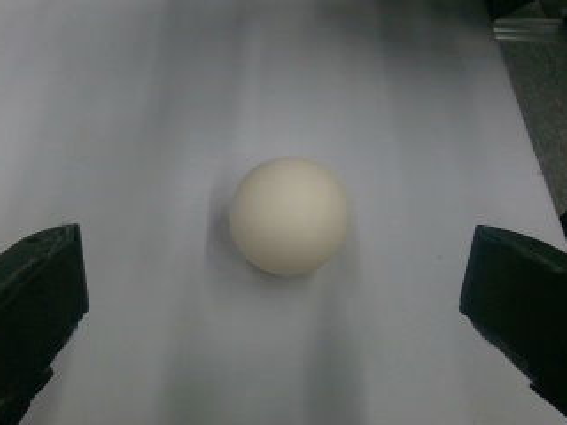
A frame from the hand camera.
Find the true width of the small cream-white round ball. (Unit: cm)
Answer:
3.9 centimetres
